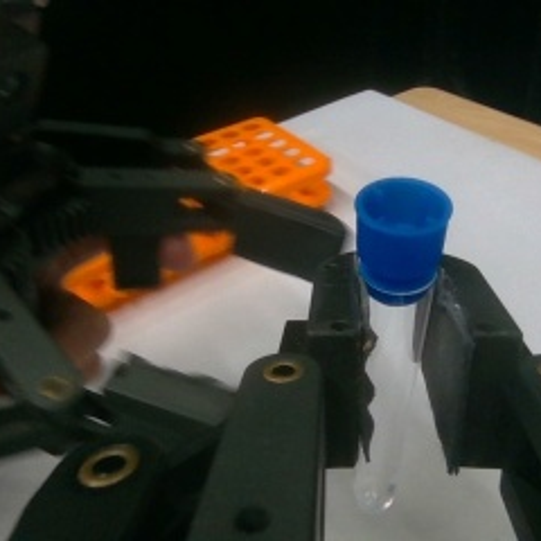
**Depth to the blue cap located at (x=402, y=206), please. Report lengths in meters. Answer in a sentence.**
From where the picture was taken, the blue cap located at (x=402, y=206) is about 0.07 meters away.

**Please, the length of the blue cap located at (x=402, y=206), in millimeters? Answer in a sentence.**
Measured end to end, the blue cap located at (x=402, y=206) is approximately 19 millimeters.

